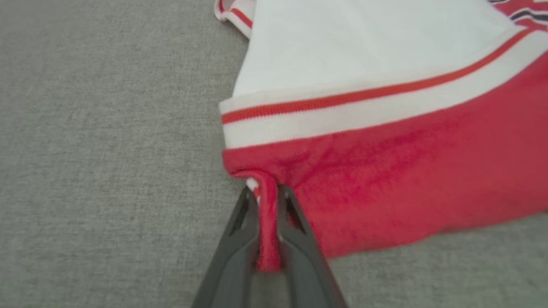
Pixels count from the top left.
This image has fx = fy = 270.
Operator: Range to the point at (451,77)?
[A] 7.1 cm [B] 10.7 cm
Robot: B
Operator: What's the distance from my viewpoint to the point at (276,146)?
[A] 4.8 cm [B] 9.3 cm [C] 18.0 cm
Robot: B
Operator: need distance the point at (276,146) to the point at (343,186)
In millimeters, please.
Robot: 27 mm
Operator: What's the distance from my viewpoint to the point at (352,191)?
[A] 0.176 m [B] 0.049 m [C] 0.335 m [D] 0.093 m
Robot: D
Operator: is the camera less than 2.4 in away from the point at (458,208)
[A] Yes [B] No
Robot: B
